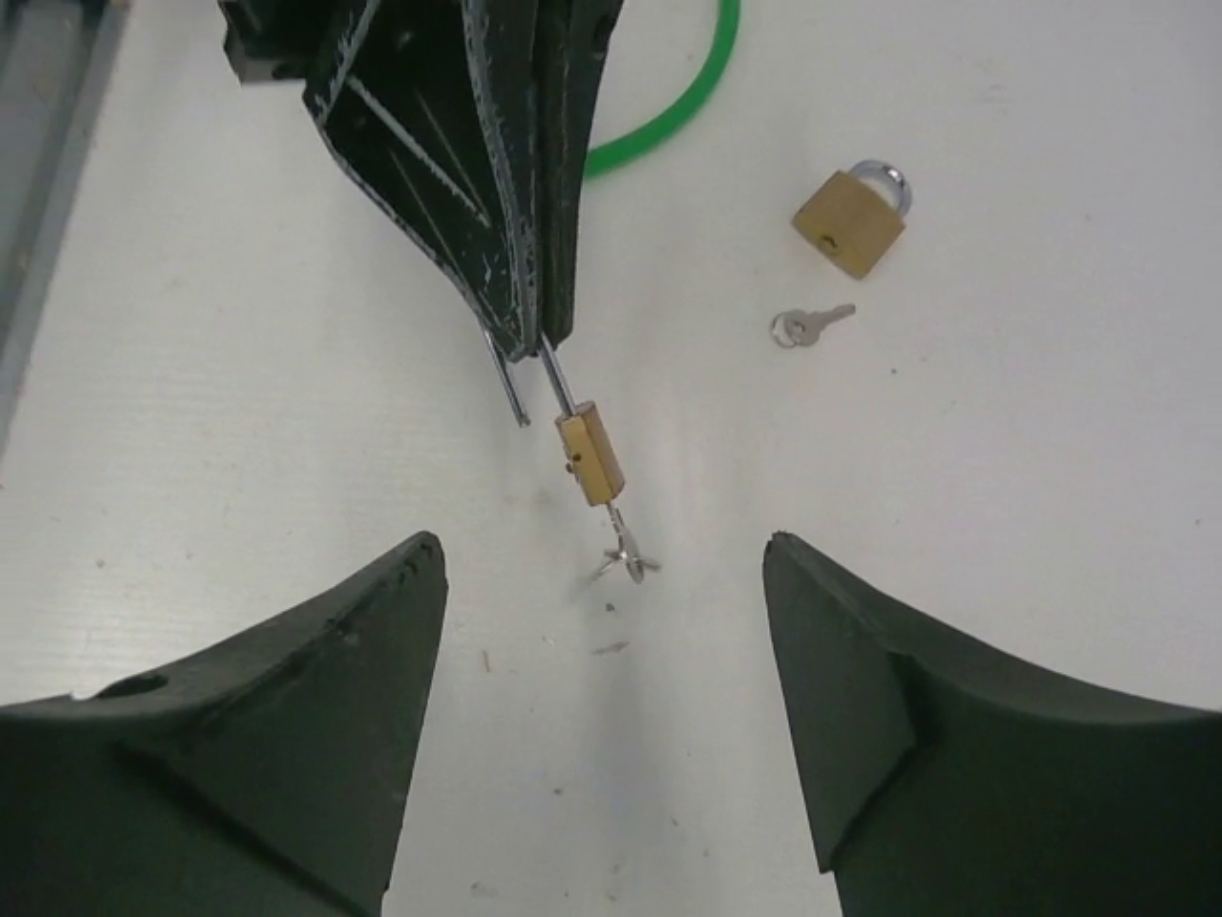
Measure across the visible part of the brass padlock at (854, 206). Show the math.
Physical size ≈ 4.6 cm
Endpoints: (826, 182), (894, 241)
Size in the image = sqrt((894 - 826)^2 + (241 - 182)^2) = 90 px
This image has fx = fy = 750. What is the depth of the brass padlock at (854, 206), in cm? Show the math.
Distance from the camera = focal length * physical size / size in the image = 750 * 4.6 / 90 = 38.3 cm
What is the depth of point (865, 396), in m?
0.367
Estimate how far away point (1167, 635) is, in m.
0.365
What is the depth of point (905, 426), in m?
0.367
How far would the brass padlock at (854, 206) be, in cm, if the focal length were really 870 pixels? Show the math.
Distance from the camera = focal length * physical size / size in the image = 870 * 4.6 / 90 = 44.5 cm
